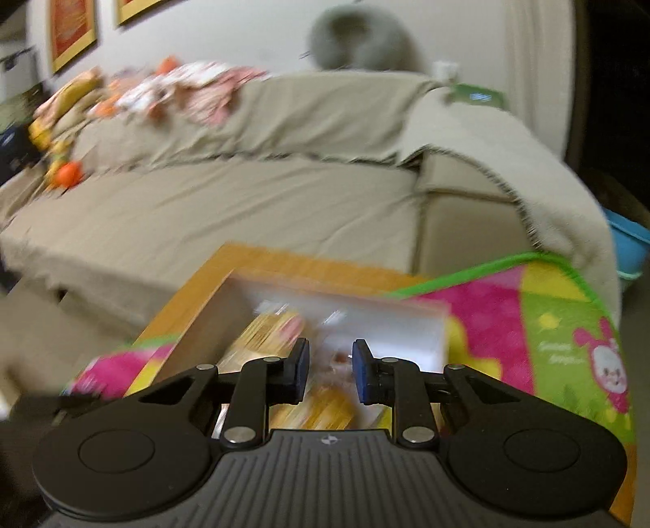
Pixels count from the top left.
As seen in the photo, which lies farther from the camera: the surface at (274, 194) or the surface at (217, 253)?
Answer:
the surface at (274, 194)
Which is further off, the surface at (143, 115) or the surface at (214, 356)?
Answer:
the surface at (143, 115)
What is the distance between the camera and the surface at (125, 167), in inches?
Answer:
44.8 inches
What depth does the camera see the surface at (374, 303) at, in inches?
Answer:
9.8 inches
Guess how far the surface at (326, 114) is from the lens. Measure in inches.
Answer:
32.7 inches
how far away is the surface at (326, 114) from the surface at (374, 303)
Measure in inches.
Answer:
30.5 inches
